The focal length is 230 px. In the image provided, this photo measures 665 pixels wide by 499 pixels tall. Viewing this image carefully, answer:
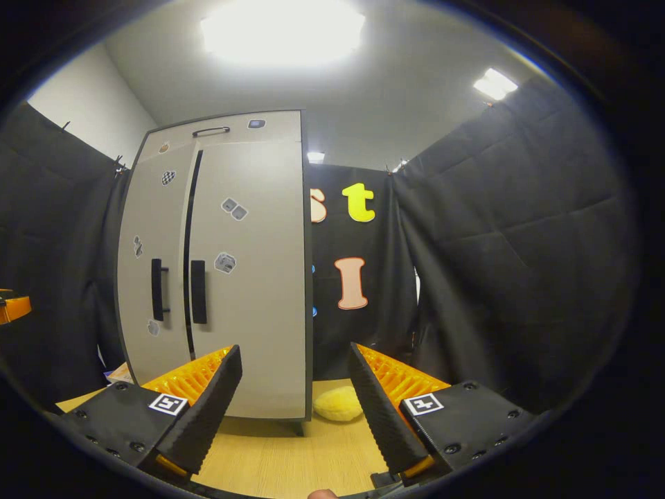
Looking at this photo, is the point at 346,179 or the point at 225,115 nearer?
the point at 225,115

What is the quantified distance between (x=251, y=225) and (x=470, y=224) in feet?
2.86

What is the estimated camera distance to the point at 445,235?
0.97 meters

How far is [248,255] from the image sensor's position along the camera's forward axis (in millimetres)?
395

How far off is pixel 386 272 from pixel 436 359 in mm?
628

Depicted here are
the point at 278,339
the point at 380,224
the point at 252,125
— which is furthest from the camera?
the point at 380,224

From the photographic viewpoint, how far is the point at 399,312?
3.807 feet

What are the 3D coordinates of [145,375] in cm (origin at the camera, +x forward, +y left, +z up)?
(32.3, 46.8, -38.0)

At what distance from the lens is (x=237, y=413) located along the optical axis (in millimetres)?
361

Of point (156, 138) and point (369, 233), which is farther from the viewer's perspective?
point (369, 233)

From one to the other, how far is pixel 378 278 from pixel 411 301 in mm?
243

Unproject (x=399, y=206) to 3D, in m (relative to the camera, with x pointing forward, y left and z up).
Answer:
(1.363, -0.439, 0.314)

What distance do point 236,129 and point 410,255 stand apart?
110.8 cm

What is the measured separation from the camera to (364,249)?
127.0 cm

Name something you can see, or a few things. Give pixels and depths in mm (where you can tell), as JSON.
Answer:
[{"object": "table", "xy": [282, 457]}, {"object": "shoe cabinet", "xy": [226, 270], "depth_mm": 376}]

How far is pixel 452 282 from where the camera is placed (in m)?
0.92

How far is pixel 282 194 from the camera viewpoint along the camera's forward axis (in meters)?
0.45

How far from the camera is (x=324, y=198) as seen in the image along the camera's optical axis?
4.233 feet
